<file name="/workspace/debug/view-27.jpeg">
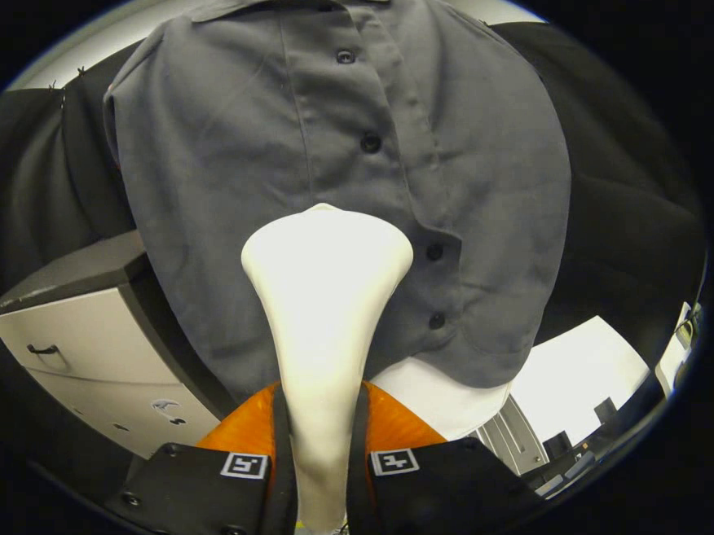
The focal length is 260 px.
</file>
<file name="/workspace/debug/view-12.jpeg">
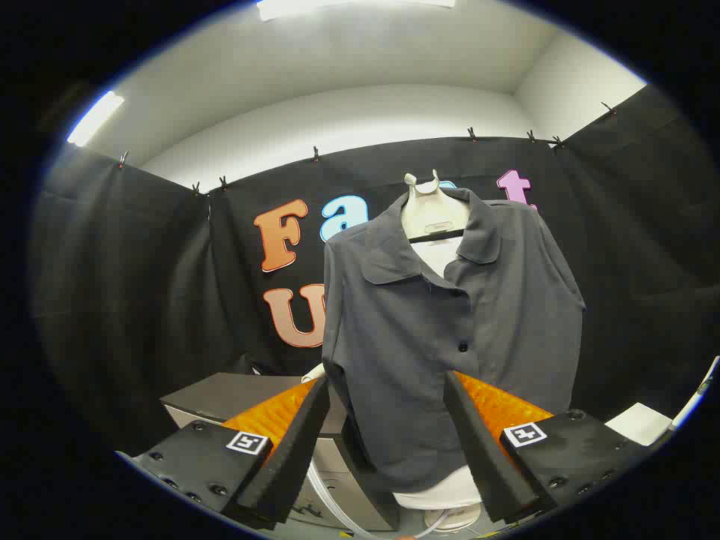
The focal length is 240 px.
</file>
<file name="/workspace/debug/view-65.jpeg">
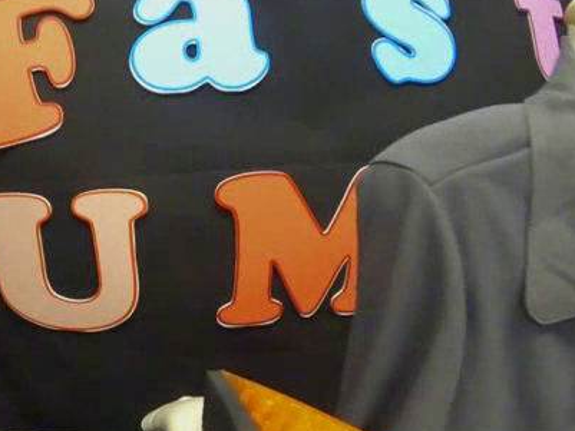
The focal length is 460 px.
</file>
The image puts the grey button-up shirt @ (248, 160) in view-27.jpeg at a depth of 7.0 inches.
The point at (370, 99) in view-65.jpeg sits 35.4 inches from the camera.
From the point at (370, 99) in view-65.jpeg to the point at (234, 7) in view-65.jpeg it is 13.1 inches.
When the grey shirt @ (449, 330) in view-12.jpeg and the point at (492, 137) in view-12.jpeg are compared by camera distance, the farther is the point at (492, 137) in view-12.jpeg.
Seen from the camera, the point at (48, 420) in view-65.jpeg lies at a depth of 36.0 inches.
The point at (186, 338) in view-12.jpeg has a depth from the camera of 33.8 inches.
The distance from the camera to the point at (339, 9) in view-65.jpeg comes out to 33.4 inches.
